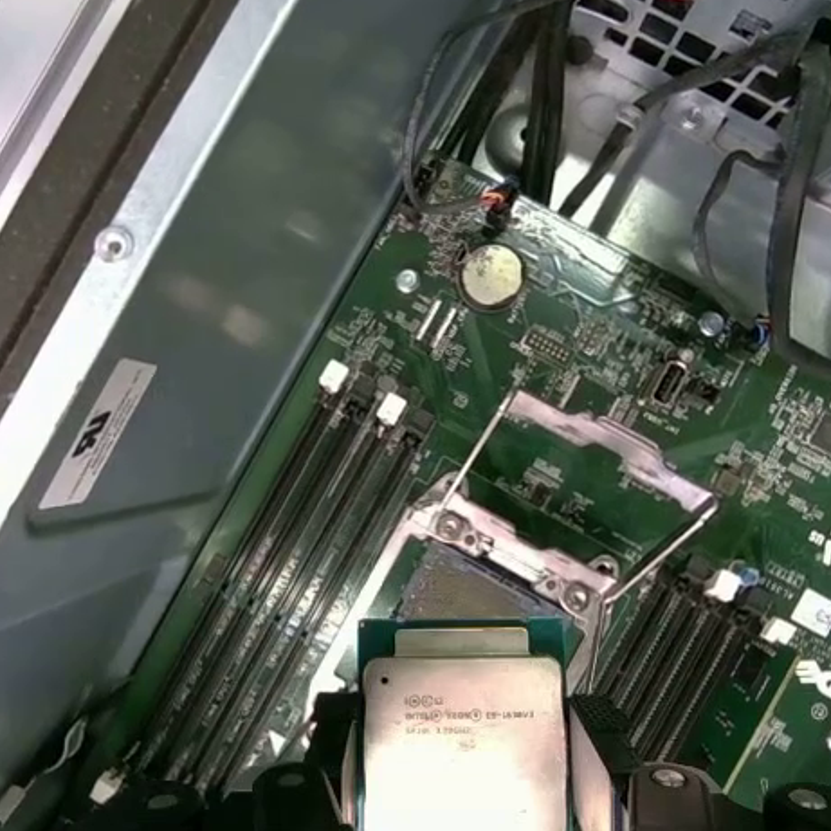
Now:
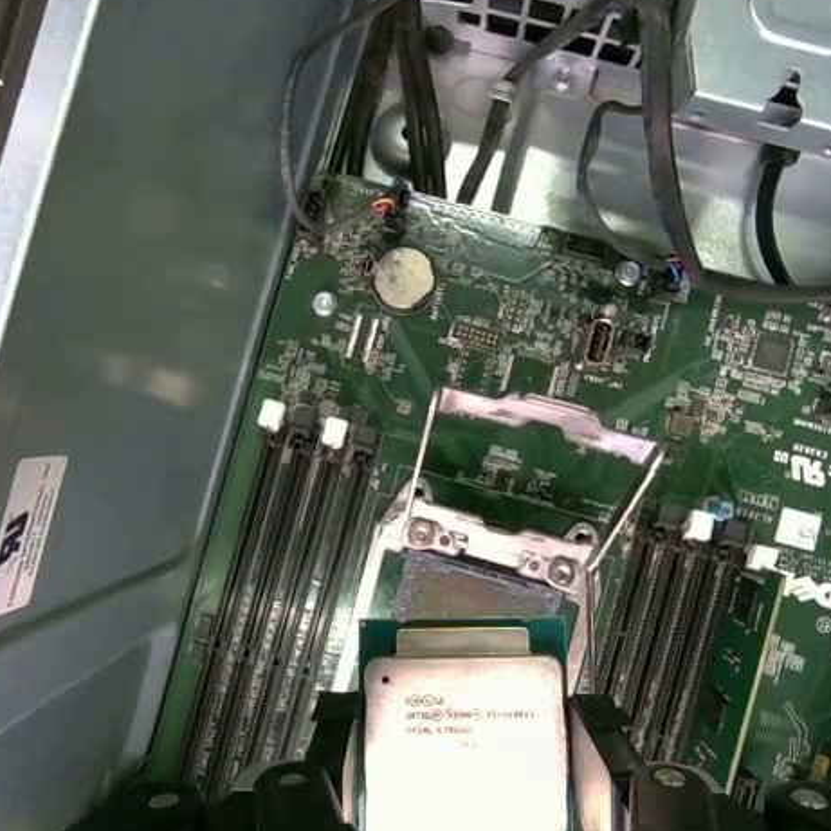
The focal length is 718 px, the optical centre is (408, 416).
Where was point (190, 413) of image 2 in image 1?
[255, 356]
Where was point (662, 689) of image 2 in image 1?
[646, 736]
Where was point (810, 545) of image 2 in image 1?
[824, 630]
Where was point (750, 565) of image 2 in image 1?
[765, 635]
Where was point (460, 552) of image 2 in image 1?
[482, 554]
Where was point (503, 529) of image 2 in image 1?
[531, 542]
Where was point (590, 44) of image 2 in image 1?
[728, 90]
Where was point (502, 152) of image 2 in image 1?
[612, 175]
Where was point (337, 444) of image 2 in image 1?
[391, 420]
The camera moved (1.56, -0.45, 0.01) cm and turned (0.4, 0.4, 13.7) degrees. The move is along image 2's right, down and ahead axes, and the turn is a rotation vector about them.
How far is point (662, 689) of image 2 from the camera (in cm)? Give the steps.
Same point in image 1: (646, 736)
Lens distortion: small
Corrected for the turn = (646, 736) rotated by (-0.4, -0.4, -13.7) degrees = (711, 676)
Parallax in x = 711 - 662 = 49 px
Pixels from centre = 711 - 408 = 303 px
Depth = (focal length * move right - pixels from centre * move ahead) / parallax = (718 * 1.56 - 303 * 0.01) / 49 = (1120.08 - 3.03) / 49 = 1117.05 / 49 = 22.8 cm
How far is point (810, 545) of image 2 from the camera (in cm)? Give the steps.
Same point in image 1: (824, 630)
Lens distortion: small
Corrected for the turn = (824, 630) rotated by (-0.4, -0.4, -13.7) degrees = (857, 531)
Parallax in x = 857 - 810 = 47 px
Pixels from centre = 857 - 408 = 449 px
Depth = (focal length * move right - pixels from centre * move ahead) / parallax = (718 * 1.56 - 449 * 0.01) / 47 = (1120.08 - 4.49) / 47 = 1115.59 / 47 = 23.7 cm
